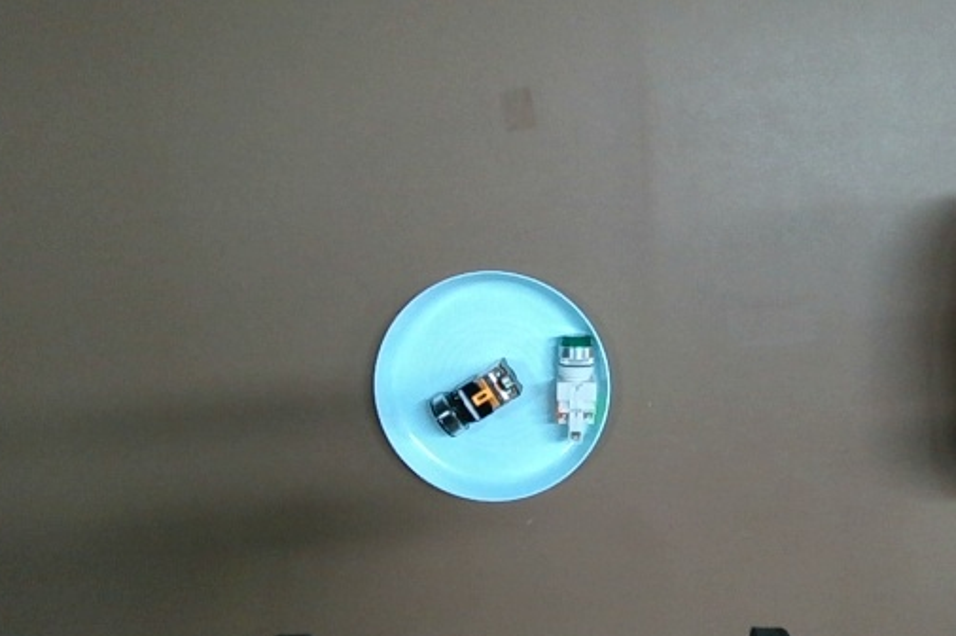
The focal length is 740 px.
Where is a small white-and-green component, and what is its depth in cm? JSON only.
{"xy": [574, 353], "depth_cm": 56.4}
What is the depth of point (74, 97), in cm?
54.2
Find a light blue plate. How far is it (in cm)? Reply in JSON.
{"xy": [470, 322], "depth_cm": 58.0}
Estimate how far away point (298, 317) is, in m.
0.58
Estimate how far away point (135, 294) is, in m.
0.57
